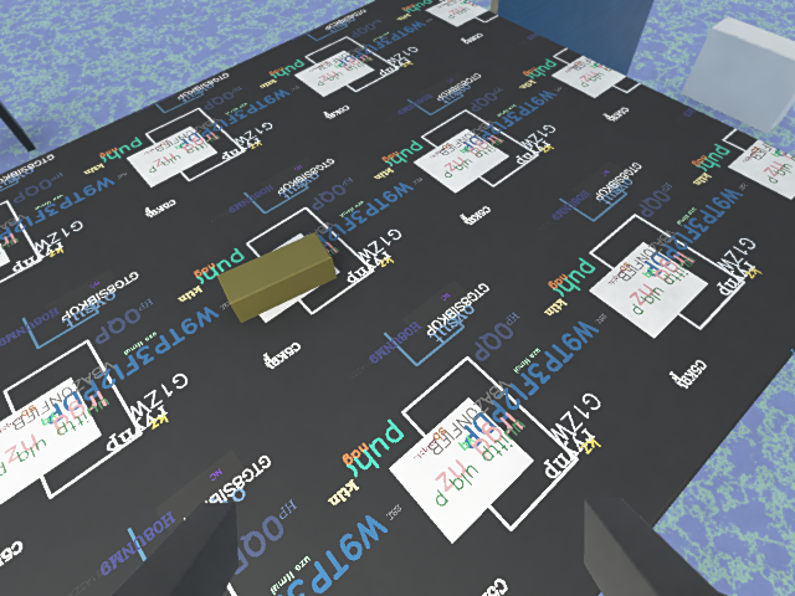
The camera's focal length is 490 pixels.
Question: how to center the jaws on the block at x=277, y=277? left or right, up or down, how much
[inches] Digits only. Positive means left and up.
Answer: (+4.1, +2.2)

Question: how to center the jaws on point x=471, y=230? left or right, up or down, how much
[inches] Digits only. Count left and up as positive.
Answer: (-2.4, +3.9)

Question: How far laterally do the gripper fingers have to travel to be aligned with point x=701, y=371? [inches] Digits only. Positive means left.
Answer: -8.7

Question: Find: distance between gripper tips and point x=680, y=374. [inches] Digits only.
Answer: 12.7

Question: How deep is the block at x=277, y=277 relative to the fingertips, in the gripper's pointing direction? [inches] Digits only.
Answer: 10.9

